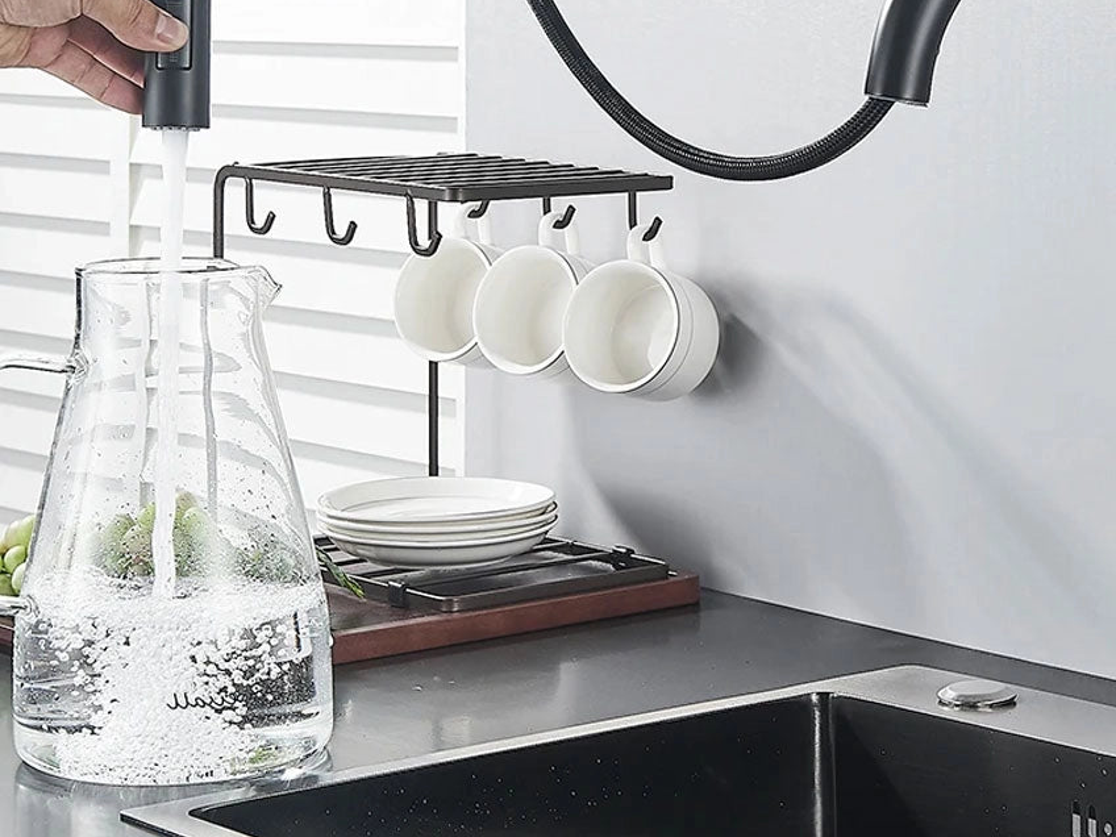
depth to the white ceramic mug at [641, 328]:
76.3 inches
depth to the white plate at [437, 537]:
72.7 inches
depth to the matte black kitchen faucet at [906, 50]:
54.4 inches
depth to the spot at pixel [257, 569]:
59.9 inches
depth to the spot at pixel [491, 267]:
78.1 inches
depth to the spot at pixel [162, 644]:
59.0 inches
